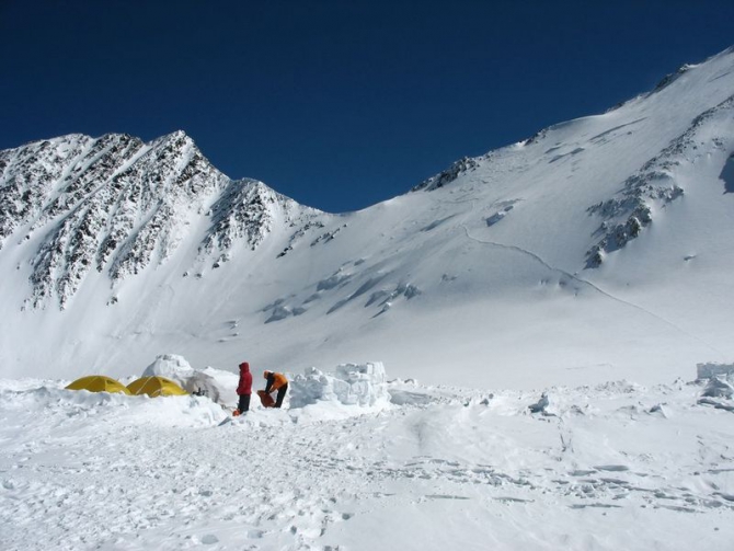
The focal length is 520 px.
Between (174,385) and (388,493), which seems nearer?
(388,493)

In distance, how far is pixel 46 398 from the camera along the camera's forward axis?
45.8 feet

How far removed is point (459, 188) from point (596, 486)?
216 ft

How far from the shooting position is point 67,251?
73.8 m

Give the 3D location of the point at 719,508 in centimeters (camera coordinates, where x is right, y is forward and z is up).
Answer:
(406, 600, -269)

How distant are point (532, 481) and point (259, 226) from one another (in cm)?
7378

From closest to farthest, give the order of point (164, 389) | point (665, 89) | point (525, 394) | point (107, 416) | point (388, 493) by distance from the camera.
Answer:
point (388, 493), point (107, 416), point (525, 394), point (164, 389), point (665, 89)

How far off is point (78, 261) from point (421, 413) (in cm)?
7505

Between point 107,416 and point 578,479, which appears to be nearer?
point 578,479

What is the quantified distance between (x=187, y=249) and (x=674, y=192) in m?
61.8

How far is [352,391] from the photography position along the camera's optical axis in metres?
16.3

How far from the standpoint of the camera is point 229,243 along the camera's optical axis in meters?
75.1

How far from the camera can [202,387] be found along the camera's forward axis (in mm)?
21453

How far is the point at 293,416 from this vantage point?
12484mm

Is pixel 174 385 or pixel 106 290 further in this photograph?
pixel 106 290

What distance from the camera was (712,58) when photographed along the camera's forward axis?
6906 cm

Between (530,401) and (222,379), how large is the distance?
46.8ft

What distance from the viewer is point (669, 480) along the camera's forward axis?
22.3 ft

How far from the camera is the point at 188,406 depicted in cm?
1440

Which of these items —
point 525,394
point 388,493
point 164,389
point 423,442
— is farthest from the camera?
point 164,389

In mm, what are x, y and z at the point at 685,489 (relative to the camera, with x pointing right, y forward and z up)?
(3999, 6539, -2684)

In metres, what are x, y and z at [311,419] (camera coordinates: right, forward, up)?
(-1.36, 12.75, -3.52)

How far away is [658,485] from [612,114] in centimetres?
7500
